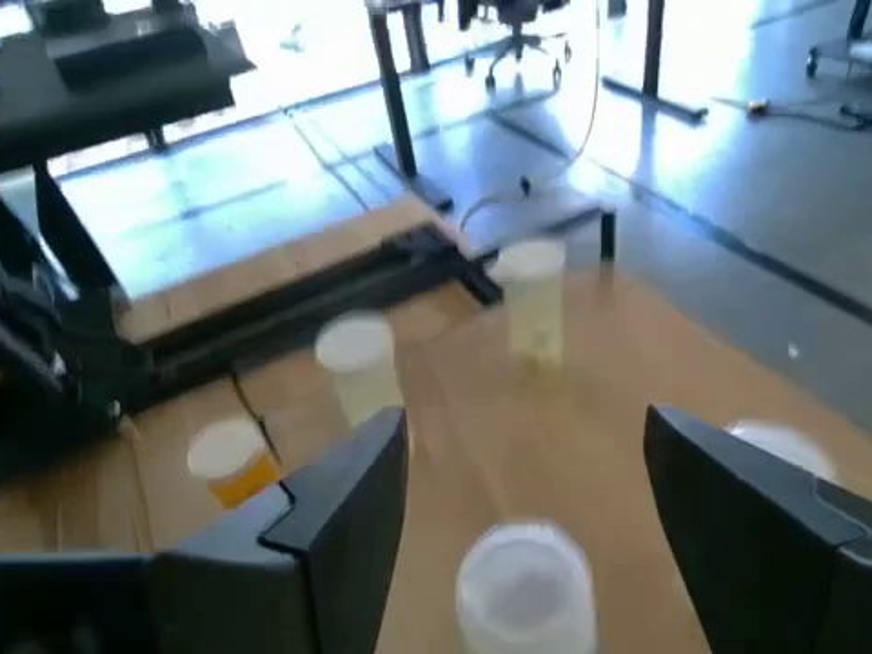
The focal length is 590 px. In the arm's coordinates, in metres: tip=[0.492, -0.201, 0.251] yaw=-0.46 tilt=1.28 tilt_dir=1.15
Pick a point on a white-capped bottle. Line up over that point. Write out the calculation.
White-capped bottle: pixel (522, 582)
Where the gripper would land: (548, 565)
Error right in the picture ≈ -0.006 m
Error up in the picture ≈ -0.003 m
Picture right, in the arm's axes = (cos(yaw), sin(yaw)) = (cos(-0.46), sin(-0.46)) = (0.896, -0.444)
Picture up, in the arm's axes = (-sin(yaw), cos(yaw)) = (0.444, 0.896)
Move = error right * picture right + error up * picture up = -0.006 * (0.896, -0.444) + (-0.003) * (0.444, 0.896) = (-0.007, 0.000) m
Target = tip + move = (0.492, -0.201) + (-0.007, 0.000) = (0.485, -0.201) m
Distance to move = sqrt((-0.007)^2 + 0.000^2) = 0.007 m
Lined up before moving (within 0.02 m)? 0.007 < 0.02, so yes
